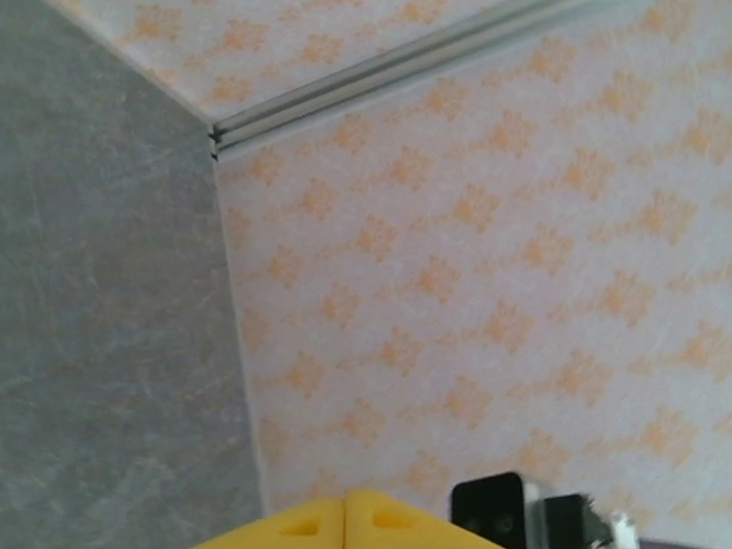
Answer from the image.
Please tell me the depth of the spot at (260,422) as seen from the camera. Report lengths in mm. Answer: Approx. 720 millimeters.
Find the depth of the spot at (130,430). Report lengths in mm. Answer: Approx. 445 millimeters.
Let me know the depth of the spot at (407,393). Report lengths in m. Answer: Approx. 0.671 meters.
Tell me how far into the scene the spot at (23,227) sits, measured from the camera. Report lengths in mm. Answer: Approx. 402 millimeters.
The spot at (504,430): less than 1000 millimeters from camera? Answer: Yes.
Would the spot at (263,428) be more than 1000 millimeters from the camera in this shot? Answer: No.
